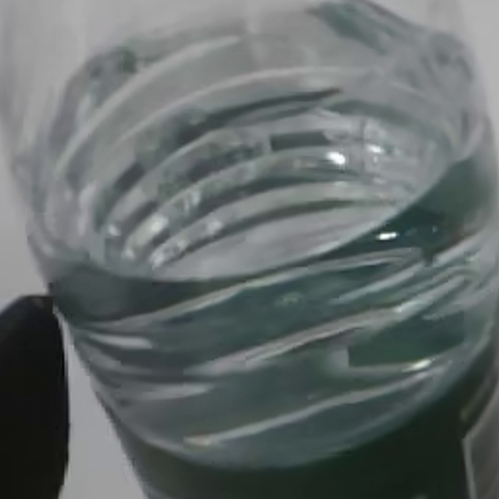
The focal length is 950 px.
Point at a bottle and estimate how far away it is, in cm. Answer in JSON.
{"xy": [246, 396], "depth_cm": 10.9}
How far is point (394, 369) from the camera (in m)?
0.111
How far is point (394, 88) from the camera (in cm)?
31.5
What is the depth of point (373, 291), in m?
0.107
